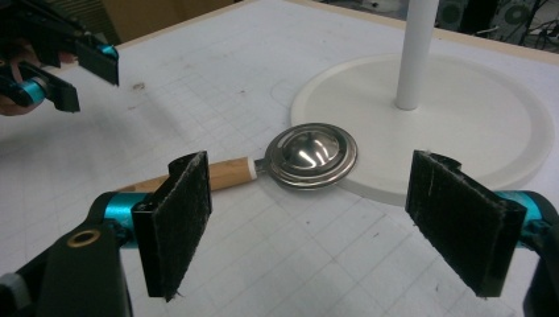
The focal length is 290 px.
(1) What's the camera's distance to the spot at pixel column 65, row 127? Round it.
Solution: ~33 centimetres
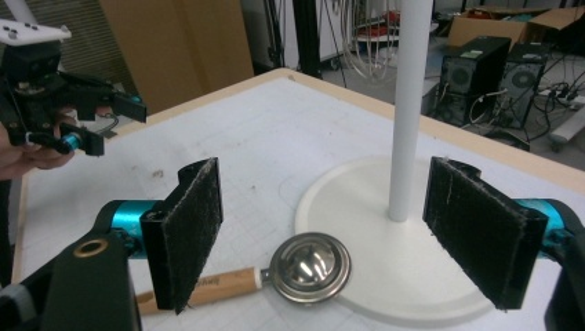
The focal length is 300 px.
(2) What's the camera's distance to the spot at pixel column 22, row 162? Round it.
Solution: ~35 centimetres
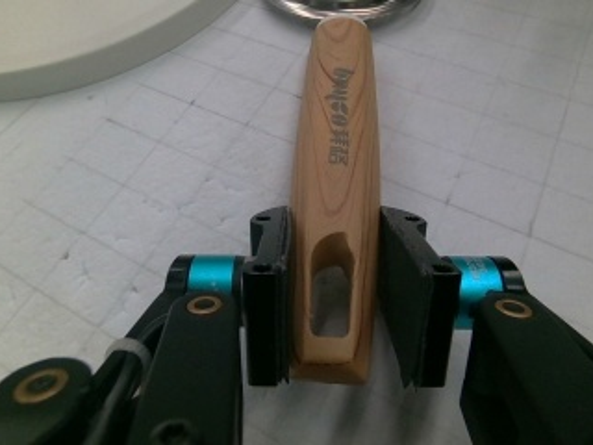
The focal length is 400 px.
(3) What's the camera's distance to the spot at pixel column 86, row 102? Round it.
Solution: ~15 centimetres
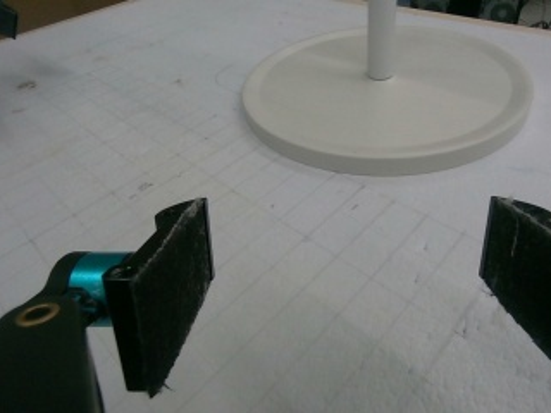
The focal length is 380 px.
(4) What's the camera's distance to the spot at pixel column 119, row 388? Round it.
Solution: ~15 centimetres
